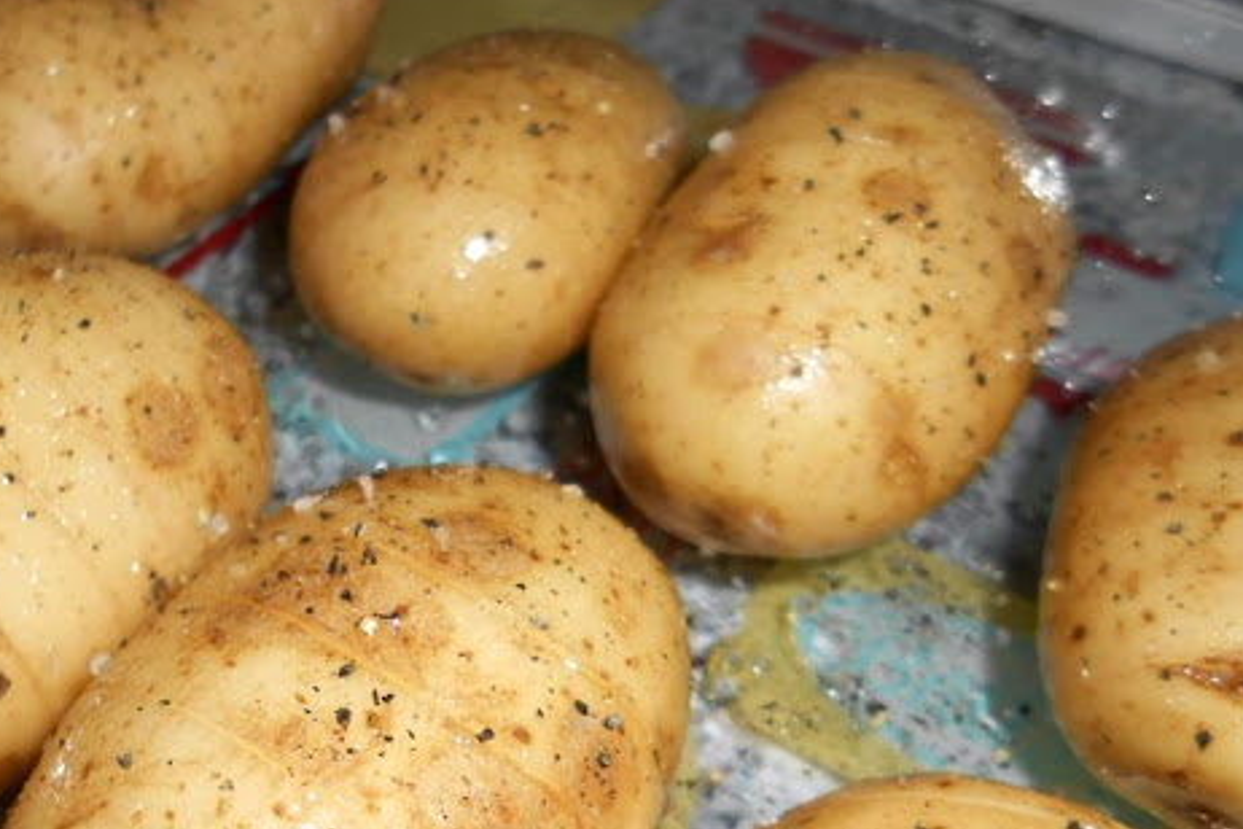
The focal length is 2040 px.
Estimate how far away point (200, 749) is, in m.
0.219
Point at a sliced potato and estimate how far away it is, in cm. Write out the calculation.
Location: (832, 310)
Edges: (665, 526), (994, 100)
Span in the image = √((994 − 665)² + (526 − 100)²) = 538 px
Real span ≈ 6.8 cm
Depth = focal length × real span ÷ span in the image = 2040 × 6.8 ÷ 538 = 25.8 cm
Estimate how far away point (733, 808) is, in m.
0.266
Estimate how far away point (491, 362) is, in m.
0.280
